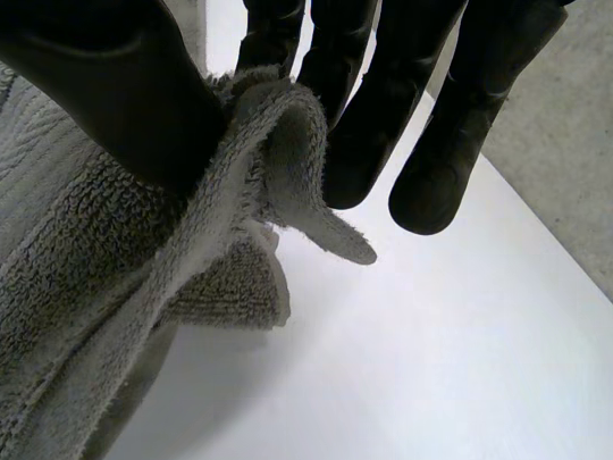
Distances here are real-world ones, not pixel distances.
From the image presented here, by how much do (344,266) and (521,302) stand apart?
0.251 m

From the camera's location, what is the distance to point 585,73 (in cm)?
61.5

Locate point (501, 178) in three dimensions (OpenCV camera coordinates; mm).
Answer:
(295, -77, 694)

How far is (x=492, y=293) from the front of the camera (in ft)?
1.469

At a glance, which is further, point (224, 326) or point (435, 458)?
point (435, 458)

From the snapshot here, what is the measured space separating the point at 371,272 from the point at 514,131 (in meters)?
0.461

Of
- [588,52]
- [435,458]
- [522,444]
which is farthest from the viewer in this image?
[588,52]

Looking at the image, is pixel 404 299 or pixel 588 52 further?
pixel 588 52

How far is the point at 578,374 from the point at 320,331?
33.4 centimetres

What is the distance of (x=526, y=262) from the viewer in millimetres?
551

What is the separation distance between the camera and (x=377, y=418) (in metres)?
0.270

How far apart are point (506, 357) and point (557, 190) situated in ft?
1.230

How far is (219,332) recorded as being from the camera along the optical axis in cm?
23.5

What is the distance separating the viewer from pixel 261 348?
246 millimetres

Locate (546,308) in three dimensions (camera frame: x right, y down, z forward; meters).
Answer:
(0.267, 0.088, 0.511)

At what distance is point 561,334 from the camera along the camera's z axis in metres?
0.494

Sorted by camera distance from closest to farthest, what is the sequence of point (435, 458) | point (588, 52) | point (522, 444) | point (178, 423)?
1. point (178, 423)
2. point (435, 458)
3. point (522, 444)
4. point (588, 52)

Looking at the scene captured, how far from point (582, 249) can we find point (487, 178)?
17.8cm

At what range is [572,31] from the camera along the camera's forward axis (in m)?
0.611

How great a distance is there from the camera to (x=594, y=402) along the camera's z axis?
452 millimetres

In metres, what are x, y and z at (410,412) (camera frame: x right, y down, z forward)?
(0.066, 0.117, 0.290)

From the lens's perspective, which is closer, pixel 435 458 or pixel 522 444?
pixel 435 458
